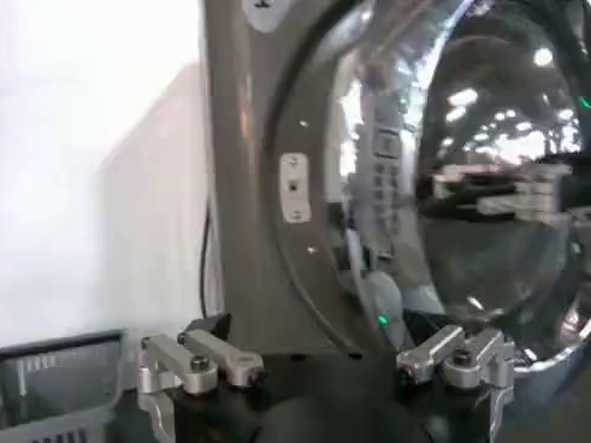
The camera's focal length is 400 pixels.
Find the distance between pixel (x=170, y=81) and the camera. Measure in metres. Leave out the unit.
1.197
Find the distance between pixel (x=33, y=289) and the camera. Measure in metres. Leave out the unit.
1.078
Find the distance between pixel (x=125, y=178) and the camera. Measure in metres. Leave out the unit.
1.161
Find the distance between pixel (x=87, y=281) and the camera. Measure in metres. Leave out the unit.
1.128
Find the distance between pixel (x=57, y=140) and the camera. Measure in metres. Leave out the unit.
1.096
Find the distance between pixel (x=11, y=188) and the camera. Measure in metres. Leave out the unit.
1.059
